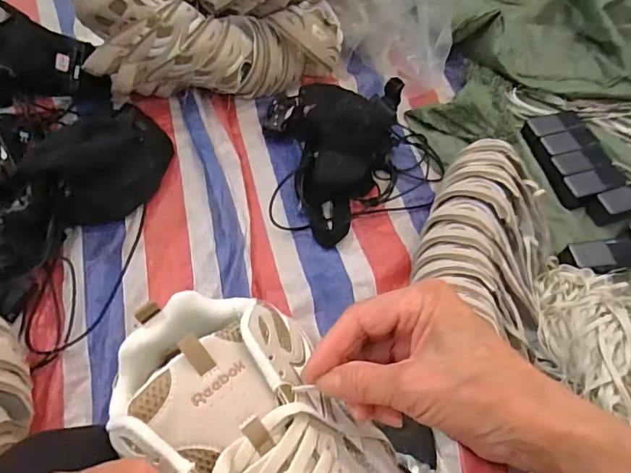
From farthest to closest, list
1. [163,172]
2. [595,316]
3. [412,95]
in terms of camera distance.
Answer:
[412,95]
[163,172]
[595,316]

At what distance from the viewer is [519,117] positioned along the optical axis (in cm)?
101.9

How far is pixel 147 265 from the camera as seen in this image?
827mm

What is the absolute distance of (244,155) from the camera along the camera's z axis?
970mm

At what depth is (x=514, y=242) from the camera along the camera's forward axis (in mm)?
781

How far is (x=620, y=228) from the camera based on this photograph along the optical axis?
0.901 metres

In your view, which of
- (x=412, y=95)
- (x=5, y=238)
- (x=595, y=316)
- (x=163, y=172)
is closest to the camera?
(x=595, y=316)

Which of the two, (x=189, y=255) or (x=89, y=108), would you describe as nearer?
(x=189, y=255)

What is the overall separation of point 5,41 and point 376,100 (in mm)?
747

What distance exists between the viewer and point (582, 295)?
2.569 feet

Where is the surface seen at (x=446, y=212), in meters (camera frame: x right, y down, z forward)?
(0.221, -0.040, 0.799)

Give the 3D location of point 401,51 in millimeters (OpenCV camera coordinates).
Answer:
(191, -412, 1053)

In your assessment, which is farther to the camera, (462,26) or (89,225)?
(462,26)

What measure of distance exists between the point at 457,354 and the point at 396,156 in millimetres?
807

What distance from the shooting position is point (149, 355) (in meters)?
0.304

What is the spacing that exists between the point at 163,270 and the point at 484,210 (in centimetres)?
55.3

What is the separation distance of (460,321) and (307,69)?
952 millimetres

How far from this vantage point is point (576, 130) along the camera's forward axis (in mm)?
981

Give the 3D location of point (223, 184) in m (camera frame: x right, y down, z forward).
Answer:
(-0.174, -0.098, 0.898)

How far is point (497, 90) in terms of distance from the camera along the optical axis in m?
1.076

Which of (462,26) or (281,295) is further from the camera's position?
(462,26)

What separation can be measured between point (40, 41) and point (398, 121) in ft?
2.438

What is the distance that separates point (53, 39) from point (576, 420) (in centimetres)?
106.1
